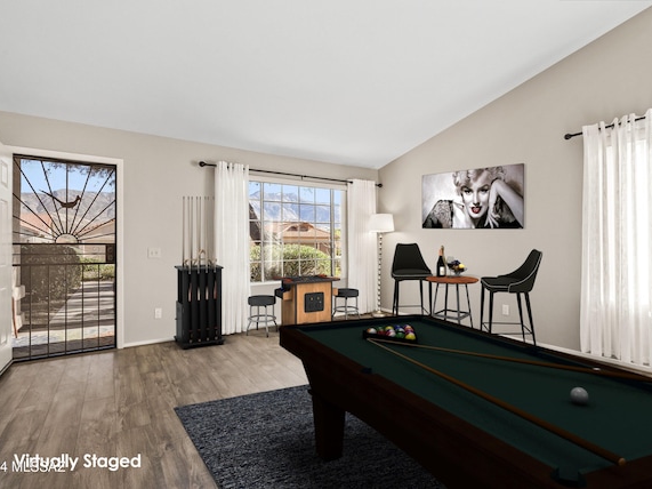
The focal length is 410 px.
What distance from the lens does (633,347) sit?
367cm

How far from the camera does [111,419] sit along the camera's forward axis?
2.74 meters

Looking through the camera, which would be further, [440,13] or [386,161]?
[386,161]

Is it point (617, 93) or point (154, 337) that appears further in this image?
point (154, 337)

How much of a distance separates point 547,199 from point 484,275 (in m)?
1.18

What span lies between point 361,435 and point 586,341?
2749 mm

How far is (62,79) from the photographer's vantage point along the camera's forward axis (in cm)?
360

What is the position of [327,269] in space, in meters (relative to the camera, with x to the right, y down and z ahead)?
(0.02, 0.39, 6.44)

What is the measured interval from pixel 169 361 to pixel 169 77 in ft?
8.86

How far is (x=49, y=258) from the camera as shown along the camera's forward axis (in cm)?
683

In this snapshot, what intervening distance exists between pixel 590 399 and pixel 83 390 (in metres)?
3.49

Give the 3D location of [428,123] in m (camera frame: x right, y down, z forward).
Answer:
(1.34, -1.57, 5.30)

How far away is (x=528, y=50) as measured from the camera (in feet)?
13.1

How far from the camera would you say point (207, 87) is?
3.95 m

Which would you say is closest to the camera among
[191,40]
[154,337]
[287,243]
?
[191,40]

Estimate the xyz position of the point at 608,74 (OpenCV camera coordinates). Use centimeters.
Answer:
(272, -163, 390)

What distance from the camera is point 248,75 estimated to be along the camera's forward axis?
384 cm

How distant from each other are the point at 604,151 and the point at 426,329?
2.88 metres

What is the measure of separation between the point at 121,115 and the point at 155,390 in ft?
9.21

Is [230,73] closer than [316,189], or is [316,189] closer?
[230,73]

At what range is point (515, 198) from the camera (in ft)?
15.3

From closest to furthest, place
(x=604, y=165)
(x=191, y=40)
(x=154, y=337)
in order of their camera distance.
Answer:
(x=191, y=40), (x=604, y=165), (x=154, y=337)

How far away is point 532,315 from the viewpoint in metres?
4.57
